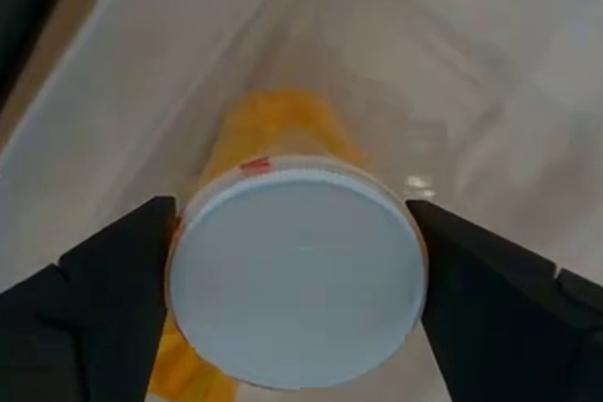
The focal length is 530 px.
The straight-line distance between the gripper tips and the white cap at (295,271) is 16 millimeters.
